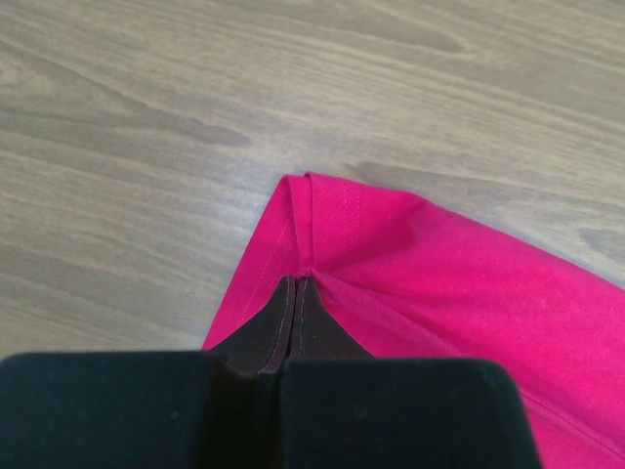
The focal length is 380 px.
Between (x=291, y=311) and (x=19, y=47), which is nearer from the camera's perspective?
(x=291, y=311)

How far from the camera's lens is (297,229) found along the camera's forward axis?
19.7 cm

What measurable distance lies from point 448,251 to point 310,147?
8.9cm

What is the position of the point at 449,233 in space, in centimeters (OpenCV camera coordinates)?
(6.9, -0.3, 19.5)

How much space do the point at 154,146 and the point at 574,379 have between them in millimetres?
257

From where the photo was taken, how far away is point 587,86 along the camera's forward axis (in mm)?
189

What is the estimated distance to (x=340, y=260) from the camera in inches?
8.04

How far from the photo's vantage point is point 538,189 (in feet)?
0.628

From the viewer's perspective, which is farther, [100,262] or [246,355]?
[100,262]

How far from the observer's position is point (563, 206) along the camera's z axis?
0.628 ft

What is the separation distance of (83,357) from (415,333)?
194 millimetres

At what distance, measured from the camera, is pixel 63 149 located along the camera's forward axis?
0.197 meters

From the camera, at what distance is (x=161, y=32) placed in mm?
193

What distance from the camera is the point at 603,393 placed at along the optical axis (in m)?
0.205

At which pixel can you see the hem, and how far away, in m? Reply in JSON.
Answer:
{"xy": [322, 225], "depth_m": 0.198}

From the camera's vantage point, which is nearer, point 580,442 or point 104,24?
point 104,24

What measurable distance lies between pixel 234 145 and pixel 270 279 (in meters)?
0.072

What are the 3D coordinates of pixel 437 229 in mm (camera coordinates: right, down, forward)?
(63, -5, 195)
